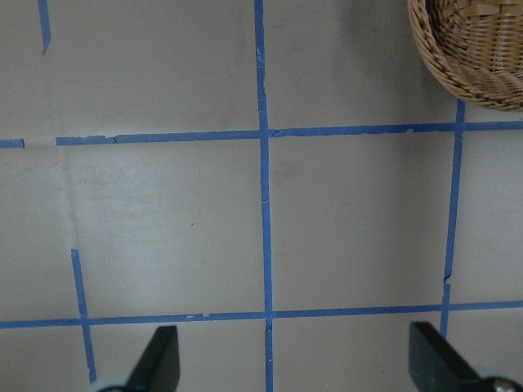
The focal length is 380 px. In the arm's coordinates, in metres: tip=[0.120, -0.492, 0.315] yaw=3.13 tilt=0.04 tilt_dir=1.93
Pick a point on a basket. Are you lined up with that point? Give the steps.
Basket: at (469, 40)
Where the gripper would land: (270, 205)
Gap right in the image ≈ 0.226 m
Gap up in the image ≈ 0.188 m
Image right, in the arm's axes = (cos(yaw), sin(yaw)) = (cos(3.13), sin(3.13)) = (-1.000, 0.012)
Image up, in the arm's axes = (-sin(yaw), cos(yaw)) = (-0.012, -1.000)
Move = gap right × image right + gap up × image up = 0.226 × (-1.000, 0.012) + 0.188 × (-0.012, -1.000) = (-0.228, -0.185) m
Goal = tip + move = (0.120, -0.492) + (-0.228, -0.185) = (-0.108, -0.677) m
Length of the move = √((-0.228)² + (-0.185)²) = 0.294 m
Lined up (within 0.02 m)? 0.294 ≥ 0.02, so no
